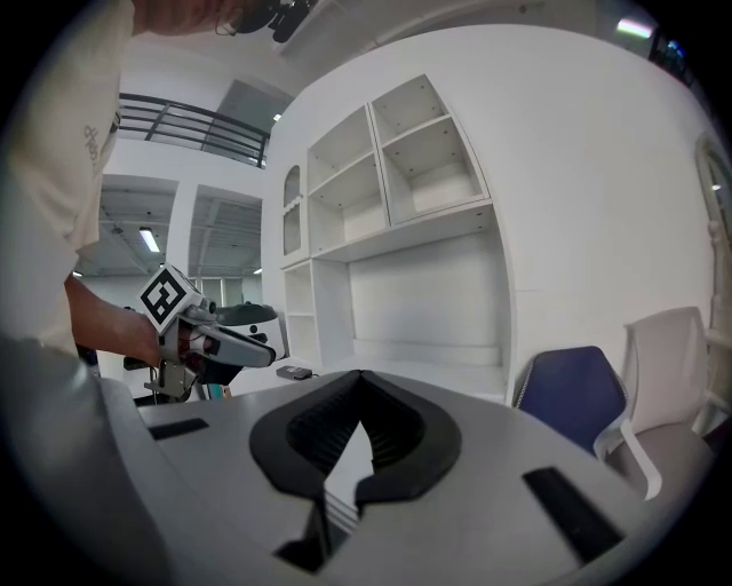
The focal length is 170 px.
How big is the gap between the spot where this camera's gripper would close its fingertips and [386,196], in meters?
0.545

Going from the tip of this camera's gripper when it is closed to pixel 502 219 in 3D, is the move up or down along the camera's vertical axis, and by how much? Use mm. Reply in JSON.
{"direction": "up", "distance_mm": 215}

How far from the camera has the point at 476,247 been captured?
1.856 feet

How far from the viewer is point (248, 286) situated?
5481mm

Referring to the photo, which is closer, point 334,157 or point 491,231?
point 491,231

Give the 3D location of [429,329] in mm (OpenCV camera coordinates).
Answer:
(273, 172, 682)

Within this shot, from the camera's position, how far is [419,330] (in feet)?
2.332

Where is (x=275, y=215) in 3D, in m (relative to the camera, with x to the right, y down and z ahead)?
(-0.887, -0.720, 1.554)

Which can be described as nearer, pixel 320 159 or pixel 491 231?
pixel 491 231

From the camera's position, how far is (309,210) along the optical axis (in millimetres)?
770

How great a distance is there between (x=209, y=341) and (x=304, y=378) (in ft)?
1.724

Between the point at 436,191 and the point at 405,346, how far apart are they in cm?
68.2

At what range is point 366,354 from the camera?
86.8 cm

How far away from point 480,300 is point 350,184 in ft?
2.411

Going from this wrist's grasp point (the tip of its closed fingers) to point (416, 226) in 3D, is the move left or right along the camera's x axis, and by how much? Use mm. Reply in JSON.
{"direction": "right", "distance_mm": 165}

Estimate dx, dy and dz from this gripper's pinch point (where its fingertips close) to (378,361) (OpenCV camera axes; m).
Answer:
(0.074, 0.290, 0.662)

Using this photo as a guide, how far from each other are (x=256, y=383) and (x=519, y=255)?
3.632 feet

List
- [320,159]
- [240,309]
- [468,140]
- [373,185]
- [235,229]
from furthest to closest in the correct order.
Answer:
[235,229] → [240,309] → [320,159] → [373,185] → [468,140]

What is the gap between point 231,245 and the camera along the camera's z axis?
11.156 feet

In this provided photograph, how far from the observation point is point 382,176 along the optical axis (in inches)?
20.52

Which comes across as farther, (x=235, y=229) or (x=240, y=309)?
(x=235, y=229)

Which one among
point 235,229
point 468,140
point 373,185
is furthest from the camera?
point 235,229

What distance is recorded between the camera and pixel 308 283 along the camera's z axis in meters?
1.044

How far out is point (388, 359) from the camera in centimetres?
76.3

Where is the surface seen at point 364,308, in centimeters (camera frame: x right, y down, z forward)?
(0.3, 10.9, 89.4)

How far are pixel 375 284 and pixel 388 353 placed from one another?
0.338 m

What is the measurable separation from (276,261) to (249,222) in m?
1.807
